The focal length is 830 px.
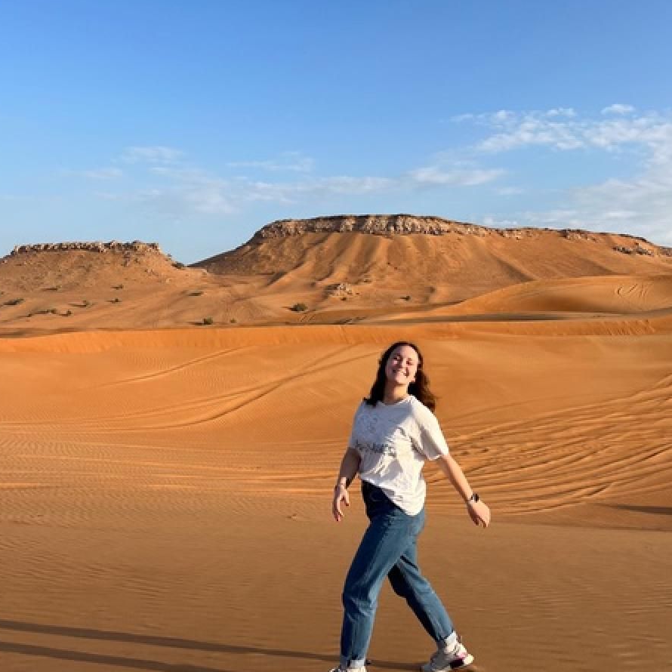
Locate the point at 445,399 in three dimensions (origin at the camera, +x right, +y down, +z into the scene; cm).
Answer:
(282, 165, 2136)

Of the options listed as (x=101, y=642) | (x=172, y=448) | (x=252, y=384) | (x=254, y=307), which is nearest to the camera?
(x=101, y=642)

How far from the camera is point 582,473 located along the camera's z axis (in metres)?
14.1

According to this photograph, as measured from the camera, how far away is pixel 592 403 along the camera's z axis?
815 inches

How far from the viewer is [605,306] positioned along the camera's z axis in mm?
49282

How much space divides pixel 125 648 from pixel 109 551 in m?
2.99

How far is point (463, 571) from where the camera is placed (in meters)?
7.08

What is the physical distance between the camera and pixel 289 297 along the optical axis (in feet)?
207

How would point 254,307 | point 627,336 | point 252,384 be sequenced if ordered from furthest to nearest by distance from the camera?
point 254,307
point 627,336
point 252,384

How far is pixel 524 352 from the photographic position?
2682cm

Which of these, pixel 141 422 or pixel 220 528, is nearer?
pixel 220 528

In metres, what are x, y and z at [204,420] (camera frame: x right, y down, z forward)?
(-3.24, 2.09, 20.24)

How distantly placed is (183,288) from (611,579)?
200 feet

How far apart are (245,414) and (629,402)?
9.53 meters

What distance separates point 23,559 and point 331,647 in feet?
11.4

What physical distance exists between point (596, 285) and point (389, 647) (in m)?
51.3

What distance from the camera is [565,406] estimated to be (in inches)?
804

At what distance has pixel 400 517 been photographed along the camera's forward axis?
160 inches

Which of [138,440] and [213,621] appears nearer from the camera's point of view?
[213,621]

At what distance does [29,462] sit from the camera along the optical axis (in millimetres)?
13947

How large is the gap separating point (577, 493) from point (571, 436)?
14.8ft

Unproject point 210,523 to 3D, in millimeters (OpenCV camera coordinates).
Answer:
(-1454, 2170, 9515)
